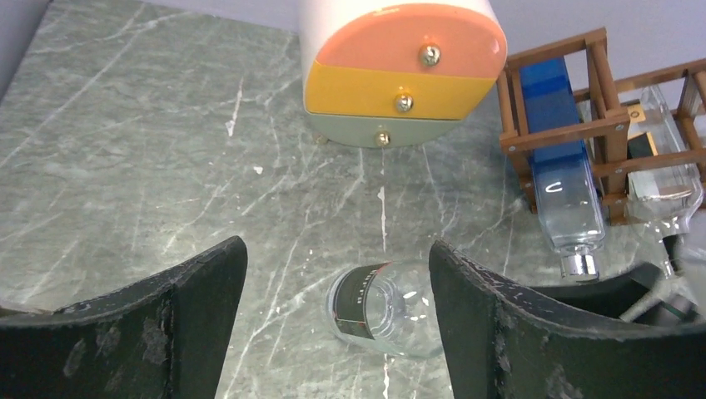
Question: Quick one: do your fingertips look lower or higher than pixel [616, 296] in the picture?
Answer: Higher.

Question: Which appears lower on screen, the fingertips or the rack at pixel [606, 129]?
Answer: The fingertips.

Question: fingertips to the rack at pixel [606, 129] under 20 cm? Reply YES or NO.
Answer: NO.

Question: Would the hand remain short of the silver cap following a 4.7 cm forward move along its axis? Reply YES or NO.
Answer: YES.

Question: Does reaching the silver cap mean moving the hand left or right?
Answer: right

